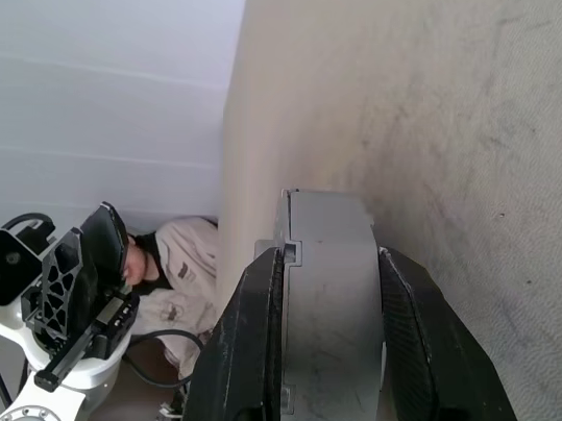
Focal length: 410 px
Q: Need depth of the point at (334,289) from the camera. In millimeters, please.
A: ~91 millimeters
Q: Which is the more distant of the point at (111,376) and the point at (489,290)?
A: The point at (111,376)
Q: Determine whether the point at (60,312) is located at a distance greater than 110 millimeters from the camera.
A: Yes
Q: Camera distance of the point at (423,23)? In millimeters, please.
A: ~146 millimeters
